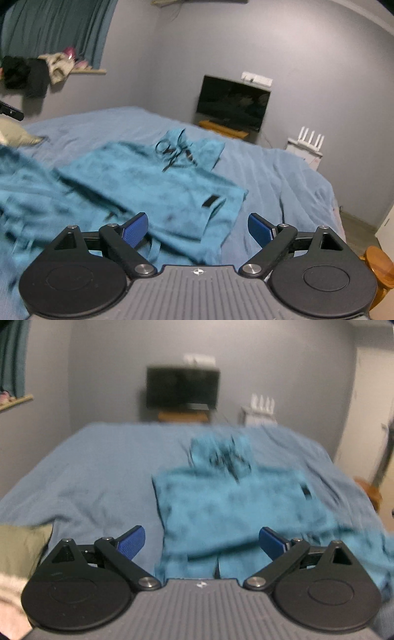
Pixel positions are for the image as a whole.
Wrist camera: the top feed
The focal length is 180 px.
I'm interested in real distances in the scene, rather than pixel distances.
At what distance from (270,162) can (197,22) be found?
7.884 feet

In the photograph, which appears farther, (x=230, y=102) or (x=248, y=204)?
(x=230, y=102)

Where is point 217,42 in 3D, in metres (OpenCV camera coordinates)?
(0.303, -1.759, 1.980)

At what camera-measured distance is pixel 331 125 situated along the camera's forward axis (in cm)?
163.8

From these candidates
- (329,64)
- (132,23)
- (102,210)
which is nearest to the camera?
(102,210)

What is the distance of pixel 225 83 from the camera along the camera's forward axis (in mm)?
1952

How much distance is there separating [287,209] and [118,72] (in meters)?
2.648

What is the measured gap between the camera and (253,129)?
1981 mm

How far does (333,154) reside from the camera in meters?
1.702

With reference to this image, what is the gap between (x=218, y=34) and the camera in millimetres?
1932

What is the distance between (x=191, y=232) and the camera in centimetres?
44.1

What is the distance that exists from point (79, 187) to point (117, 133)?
1.737 feet

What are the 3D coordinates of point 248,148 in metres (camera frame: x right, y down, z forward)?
(0.340, -0.159, 1.123)

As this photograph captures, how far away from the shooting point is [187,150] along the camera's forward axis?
2.626 ft

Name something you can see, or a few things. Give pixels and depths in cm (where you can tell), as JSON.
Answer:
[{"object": "stool", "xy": [379, 268]}, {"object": "teal hoodie", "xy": [148, 177], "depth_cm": 62.5}, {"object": "curtain", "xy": [56, 27]}, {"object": "shelf", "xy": [86, 71], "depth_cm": 171.3}]

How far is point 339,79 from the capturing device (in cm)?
144.0

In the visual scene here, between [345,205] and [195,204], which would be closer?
[195,204]

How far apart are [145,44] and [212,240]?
118.71 inches
